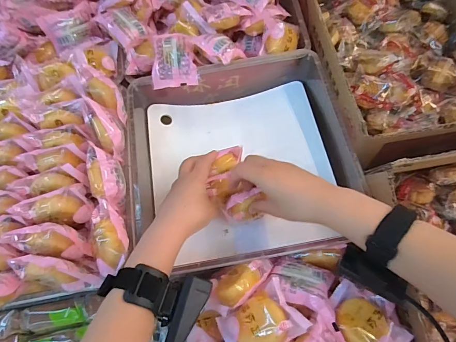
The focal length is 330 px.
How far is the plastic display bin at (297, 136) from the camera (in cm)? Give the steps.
Opposite edges: (129, 179), (365, 180)
Physical size ≈ 36.1 cm
Apparent size = √((365 − 129)² + (180 − 179)²) = 236 px
Distance from the camera = focal length × physical size ÷ apparent size = 330 × 36.1 ÷ 236 = 50.5 cm
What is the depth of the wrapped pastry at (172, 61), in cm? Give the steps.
Opposite edges: (174, 33), (174, 87)
Physical size ≈ 8.4 cm
Apparent size = 87 − 33 = 54 px
Distance from the camera = focal length × physical size ÷ apparent size = 330 × 8.4 ÷ 54 = 51.3 cm
